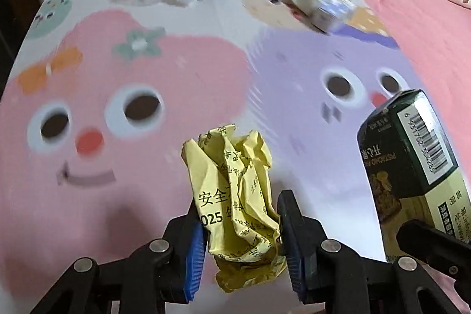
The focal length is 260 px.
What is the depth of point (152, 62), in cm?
30.6
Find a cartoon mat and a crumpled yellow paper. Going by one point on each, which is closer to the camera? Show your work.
Cartoon mat: pixel (106, 99), depth ≈ 27.3 cm
Crumpled yellow paper: pixel (236, 188), depth ≈ 10.5 cm
Depths: 10.5 < 27.3
Closer: crumpled yellow paper
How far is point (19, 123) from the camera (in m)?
0.239
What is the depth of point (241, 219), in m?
0.101
